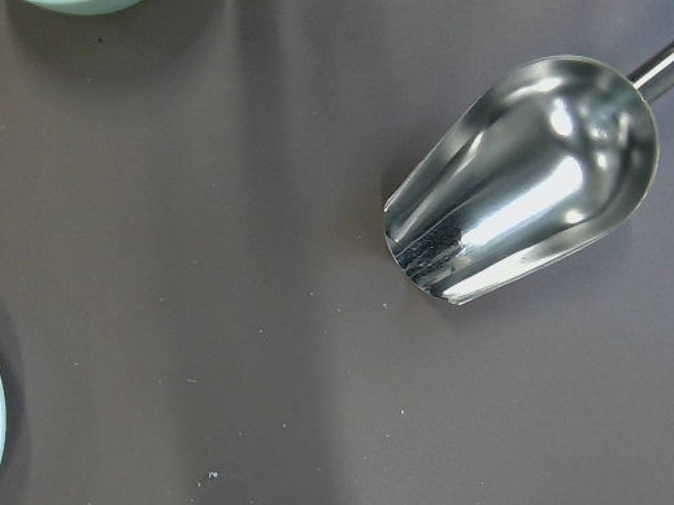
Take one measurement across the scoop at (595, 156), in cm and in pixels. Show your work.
Real size: about 9.1 cm
Endpoints: (540, 60), (629, 214)
Size in pixels = sqrt((629 - 540)^2 + (214 - 60)^2) = 178 px
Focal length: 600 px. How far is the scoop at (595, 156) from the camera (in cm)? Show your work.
Depth = focal length * real size / size in pixels = 600 * 9.1 / 178 = 30.7 cm
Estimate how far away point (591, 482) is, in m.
0.346
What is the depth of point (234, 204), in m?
0.359
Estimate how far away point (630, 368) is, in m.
0.344
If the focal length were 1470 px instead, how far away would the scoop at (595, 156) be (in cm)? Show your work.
Depth = focal length * real size / size in pixels = 1470 * 9.1 / 178 = 75.2 cm
